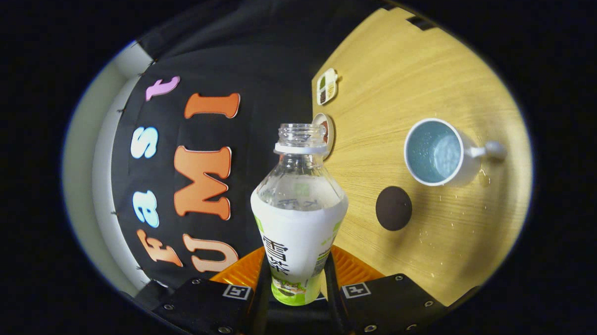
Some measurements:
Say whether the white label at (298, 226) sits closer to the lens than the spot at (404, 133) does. Yes
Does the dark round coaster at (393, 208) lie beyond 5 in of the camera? Yes
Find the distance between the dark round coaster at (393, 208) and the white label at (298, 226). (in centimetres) 30.7 cm
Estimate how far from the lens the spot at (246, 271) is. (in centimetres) 8.8 cm
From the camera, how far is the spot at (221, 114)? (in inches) 27.6 in
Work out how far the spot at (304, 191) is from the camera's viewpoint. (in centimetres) 8.2 cm
